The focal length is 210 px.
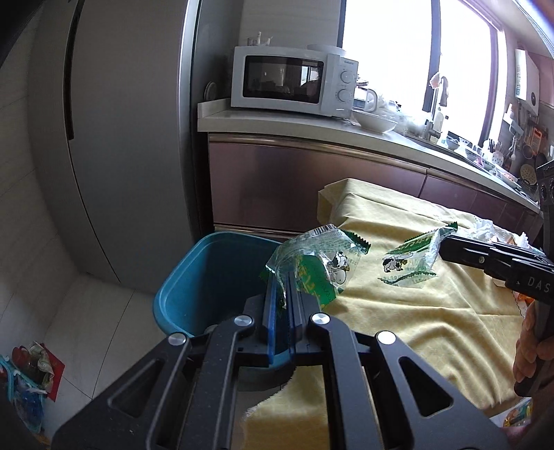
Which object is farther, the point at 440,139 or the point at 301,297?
the point at 440,139

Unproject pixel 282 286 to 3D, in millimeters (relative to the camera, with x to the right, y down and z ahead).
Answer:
(1, 33, 108)

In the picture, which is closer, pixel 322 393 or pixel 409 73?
pixel 322 393

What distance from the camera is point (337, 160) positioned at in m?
0.592

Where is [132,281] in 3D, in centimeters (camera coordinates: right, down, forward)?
(-71.7, 28.4, 83.8)

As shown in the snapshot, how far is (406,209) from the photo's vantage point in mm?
369

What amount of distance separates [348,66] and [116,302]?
1487mm

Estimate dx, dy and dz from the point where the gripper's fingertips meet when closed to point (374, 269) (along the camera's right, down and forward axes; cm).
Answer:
(11.3, 1.9, 10.2)

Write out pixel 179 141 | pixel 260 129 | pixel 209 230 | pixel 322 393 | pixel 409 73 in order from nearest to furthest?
pixel 322 393 → pixel 179 141 → pixel 260 129 → pixel 209 230 → pixel 409 73

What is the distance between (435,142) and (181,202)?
1348mm

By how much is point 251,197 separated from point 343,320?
0.551 metres

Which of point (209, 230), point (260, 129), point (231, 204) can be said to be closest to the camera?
point (260, 129)

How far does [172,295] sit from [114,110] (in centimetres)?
55.3

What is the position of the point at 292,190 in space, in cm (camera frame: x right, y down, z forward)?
(4.0, -10.3, 65.8)

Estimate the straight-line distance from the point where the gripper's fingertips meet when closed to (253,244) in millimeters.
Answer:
219

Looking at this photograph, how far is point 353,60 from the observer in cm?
56.9

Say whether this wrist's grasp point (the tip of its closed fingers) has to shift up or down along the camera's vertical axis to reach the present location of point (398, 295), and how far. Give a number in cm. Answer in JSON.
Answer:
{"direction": "down", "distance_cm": 4.5}

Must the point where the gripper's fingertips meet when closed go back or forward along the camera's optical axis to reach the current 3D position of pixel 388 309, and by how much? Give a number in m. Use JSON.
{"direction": "forward", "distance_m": 0.053}

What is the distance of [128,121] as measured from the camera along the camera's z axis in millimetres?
430

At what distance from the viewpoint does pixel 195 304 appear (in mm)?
314

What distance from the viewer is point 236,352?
0.213 feet

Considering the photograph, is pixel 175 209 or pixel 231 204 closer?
pixel 175 209

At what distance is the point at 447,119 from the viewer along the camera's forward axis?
0.921m

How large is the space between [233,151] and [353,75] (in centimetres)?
51.7

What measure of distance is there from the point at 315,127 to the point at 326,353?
57.2 cm

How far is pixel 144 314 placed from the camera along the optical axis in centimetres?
81.1

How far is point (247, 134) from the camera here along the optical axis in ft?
1.838
